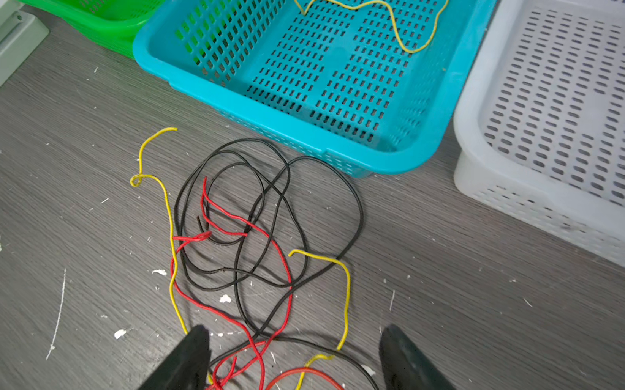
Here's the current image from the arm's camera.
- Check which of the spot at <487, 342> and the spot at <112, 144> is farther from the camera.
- The spot at <112, 144>
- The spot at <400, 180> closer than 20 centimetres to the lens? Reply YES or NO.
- NO
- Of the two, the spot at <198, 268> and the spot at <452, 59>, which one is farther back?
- The spot at <198, 268>
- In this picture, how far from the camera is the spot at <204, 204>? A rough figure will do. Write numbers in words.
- Twenty-seven centimetres
